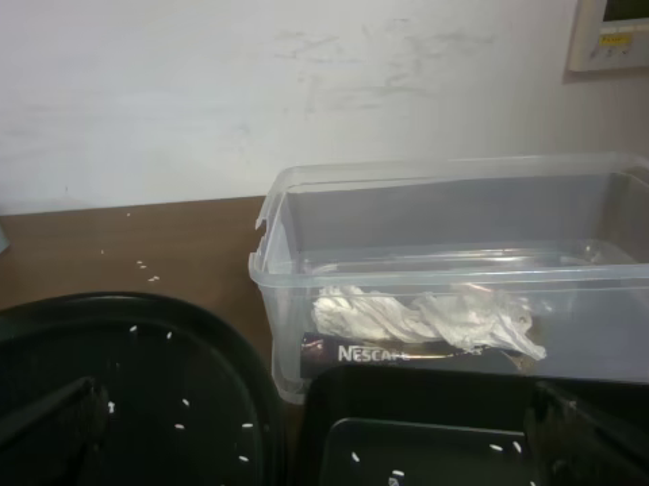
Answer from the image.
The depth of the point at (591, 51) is 55.6 cm.
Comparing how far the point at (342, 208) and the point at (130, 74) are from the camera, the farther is the point at (130, 74).
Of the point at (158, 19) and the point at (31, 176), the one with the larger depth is the point at (31, 176).
